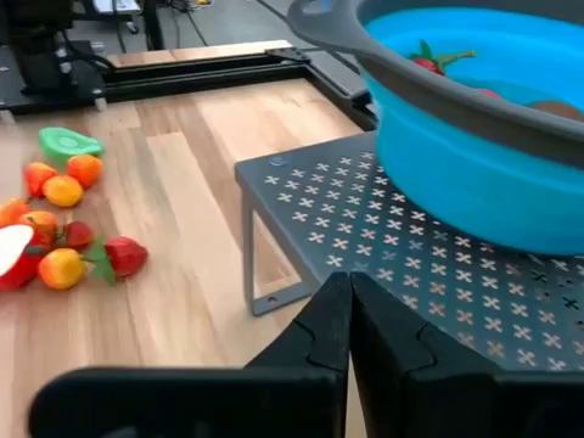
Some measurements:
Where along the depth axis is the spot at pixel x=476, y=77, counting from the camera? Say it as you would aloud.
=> Twenty-eight centimetres.
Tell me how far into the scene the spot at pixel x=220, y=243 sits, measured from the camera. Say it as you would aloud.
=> Thirty-seven centimetres.
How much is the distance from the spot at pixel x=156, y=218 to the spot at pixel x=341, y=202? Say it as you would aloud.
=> Twenty-four centimetres.
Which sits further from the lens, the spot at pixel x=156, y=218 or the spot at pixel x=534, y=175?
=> The spot at pixel x=156, y=218.
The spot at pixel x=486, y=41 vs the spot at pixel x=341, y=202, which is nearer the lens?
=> The spot at pixel x=341, y=202.
